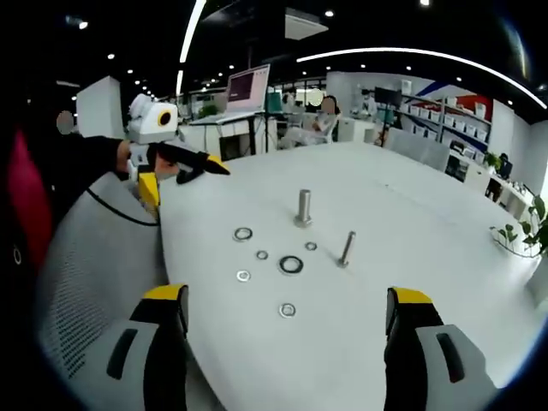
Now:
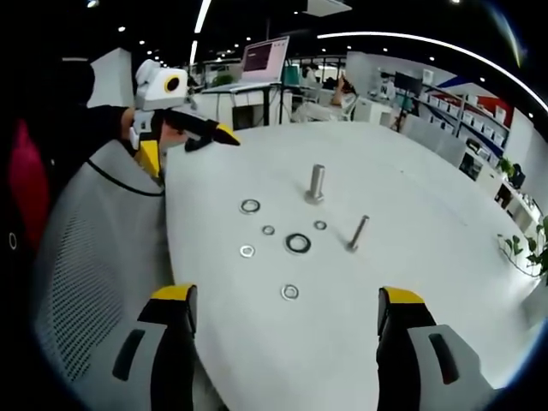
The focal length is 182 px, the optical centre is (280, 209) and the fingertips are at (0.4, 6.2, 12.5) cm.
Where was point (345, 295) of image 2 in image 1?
[340, 309]
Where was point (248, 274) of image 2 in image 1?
[246, 297]
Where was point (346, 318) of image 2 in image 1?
[343, 330]
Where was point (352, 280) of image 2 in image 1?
[345, 294]
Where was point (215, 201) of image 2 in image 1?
[209, 230]
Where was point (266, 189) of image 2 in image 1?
[257, 217]
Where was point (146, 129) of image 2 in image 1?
[143, 162]
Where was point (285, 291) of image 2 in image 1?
[282, 309]
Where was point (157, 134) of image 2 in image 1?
[152, 166]
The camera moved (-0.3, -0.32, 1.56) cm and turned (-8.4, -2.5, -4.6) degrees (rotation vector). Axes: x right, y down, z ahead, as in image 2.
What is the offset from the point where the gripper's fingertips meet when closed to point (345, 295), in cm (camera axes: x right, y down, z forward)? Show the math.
Same point in image 1: (340, 309)
Lens distortion: too large to triangulate
Depth by eye ≈ 18.4 cm
Right of the camera ≈ 7.5 cm
Down from the camera ≈ 9.9 cm
From the fingertips = (right, down, depth) - fingertips = (7.5, 9.9, 18.4) - (0.4, 6.2, 12.5) = (7.1, 3.7, 5.9) cm
Between the fingers? no
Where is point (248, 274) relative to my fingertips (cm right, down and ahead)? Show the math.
Same point in image 1: (246, 297)
Lens distortion: too large to triangulate
Depth by eye ≈ 20.3 cm
Right of the camera ≈ -3.8 cm
Down from the camera ≈ 7.6 cm
From the fingertips = (right, down, depth) - fingertips = (-3.8, 7.6, 20.3) - (0.4, 6.2, 12.5) = (-4.2, 1.4, 7.8) cm
Between the fingers? no
